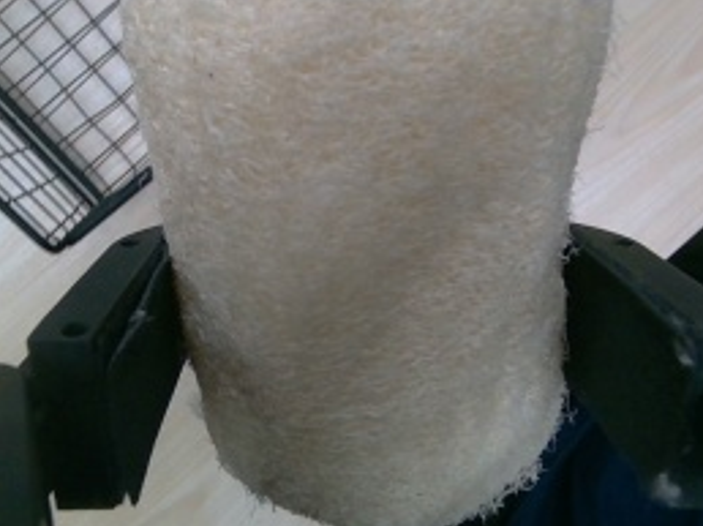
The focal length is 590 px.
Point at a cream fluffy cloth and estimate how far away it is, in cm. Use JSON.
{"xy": [366, 91], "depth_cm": 5.9}
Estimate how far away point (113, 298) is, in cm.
7.4
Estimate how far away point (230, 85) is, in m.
0.06
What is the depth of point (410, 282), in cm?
6.9
